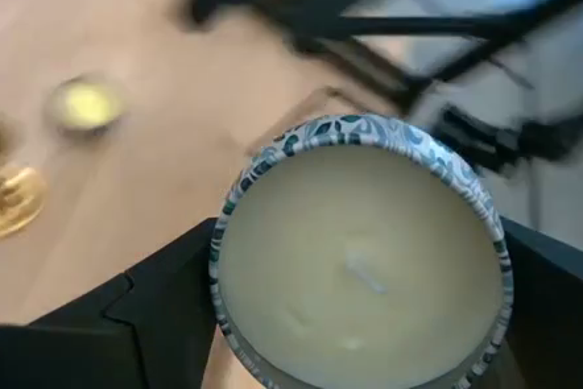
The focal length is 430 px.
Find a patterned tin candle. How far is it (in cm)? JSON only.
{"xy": [358, 218], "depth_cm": 8.6}
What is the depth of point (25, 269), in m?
0.387
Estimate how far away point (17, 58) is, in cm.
44.5
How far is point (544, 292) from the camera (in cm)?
7.8
